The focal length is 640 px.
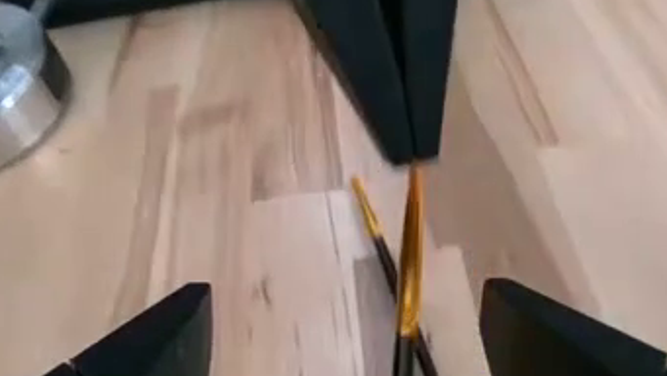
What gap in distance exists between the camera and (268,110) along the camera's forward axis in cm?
33.6

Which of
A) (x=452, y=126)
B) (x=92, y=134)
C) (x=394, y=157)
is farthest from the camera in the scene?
(x=92, y=134)

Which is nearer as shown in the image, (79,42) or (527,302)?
(527,302)

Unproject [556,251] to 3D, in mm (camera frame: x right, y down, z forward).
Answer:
(88, 25, 256)

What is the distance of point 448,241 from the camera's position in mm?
265

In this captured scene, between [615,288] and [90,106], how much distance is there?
0.933 feet

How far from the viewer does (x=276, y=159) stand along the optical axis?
1.016 feet

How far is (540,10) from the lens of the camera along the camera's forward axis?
362 millimetres

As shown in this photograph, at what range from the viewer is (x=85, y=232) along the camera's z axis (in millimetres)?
294

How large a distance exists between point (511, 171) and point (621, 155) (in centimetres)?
4.7

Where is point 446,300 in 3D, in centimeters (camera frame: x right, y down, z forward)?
(4.3, 4.3, 24.7)

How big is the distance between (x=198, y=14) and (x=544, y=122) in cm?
23.0

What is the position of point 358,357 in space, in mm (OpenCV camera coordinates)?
(9, 63, 235)

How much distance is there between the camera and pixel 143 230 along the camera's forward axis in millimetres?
290

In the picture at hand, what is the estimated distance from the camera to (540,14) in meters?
0.36

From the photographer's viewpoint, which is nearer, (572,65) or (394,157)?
(394,157)

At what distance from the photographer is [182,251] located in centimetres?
27.9

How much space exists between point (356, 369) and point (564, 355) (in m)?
0.16

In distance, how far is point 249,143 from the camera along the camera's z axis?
0.32 metres

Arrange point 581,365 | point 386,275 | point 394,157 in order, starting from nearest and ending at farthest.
point 581,365 → point 394,157 → point 386,275

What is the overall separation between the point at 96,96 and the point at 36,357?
16.7 centimetres

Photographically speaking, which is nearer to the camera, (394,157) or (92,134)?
(394,157)

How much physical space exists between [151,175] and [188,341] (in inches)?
9.43
